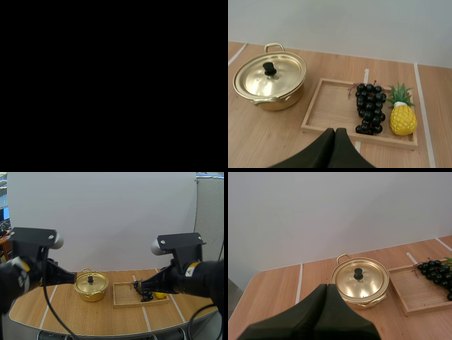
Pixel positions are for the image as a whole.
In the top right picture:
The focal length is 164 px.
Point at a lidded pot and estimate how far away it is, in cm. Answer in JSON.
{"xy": [269, 83], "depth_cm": 37.8}
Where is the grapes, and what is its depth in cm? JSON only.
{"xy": [369, 108], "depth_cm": 37.0}
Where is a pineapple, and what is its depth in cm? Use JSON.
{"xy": [403, 120], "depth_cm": 34.4}
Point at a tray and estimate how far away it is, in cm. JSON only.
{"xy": [332, 108], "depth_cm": 42.0}
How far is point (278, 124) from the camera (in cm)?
39.4
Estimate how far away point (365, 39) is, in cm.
52.1
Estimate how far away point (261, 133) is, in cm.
37.6
